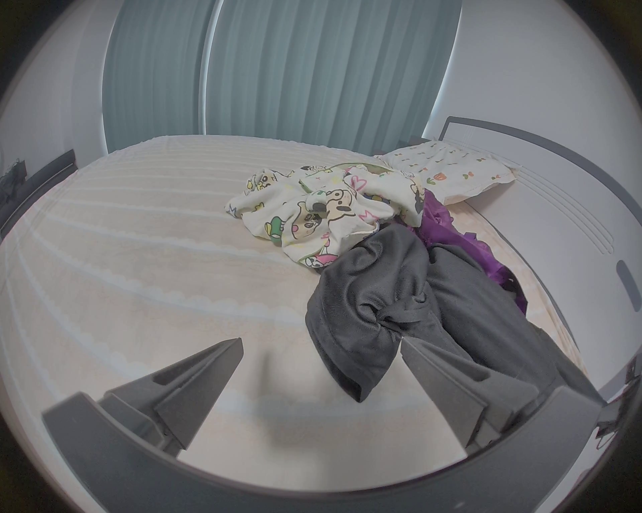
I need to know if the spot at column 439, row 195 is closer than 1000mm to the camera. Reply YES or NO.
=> YES.
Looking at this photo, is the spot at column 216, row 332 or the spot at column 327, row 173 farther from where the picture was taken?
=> The spot at column 327, row 173.
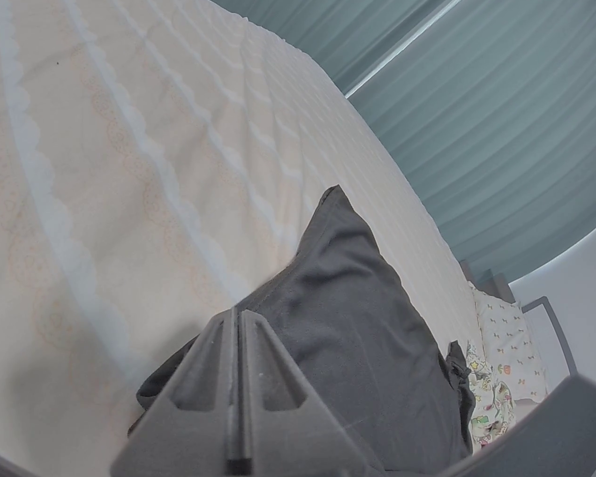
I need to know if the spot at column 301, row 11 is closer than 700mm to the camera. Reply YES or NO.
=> NO.
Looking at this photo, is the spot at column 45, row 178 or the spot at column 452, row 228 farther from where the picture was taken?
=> The spot at column 452, row 228.
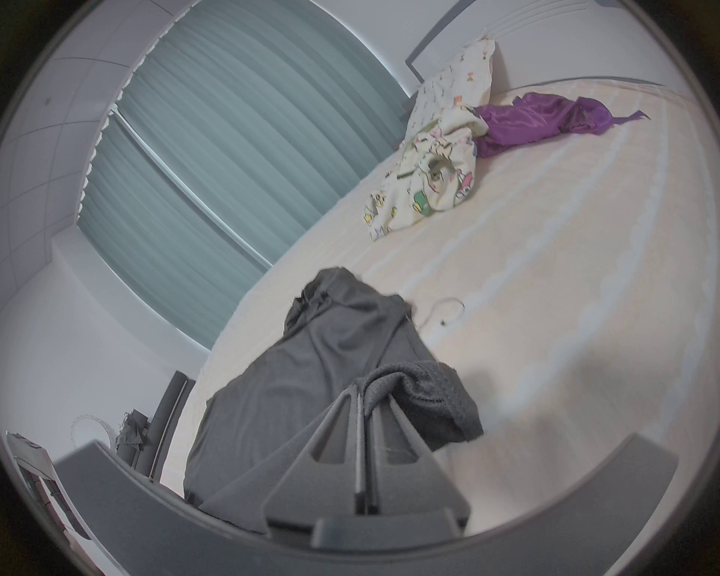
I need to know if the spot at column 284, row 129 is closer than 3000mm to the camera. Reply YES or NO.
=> YES.
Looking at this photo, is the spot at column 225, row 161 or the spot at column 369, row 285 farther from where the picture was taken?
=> The spot at column 225, row 161.
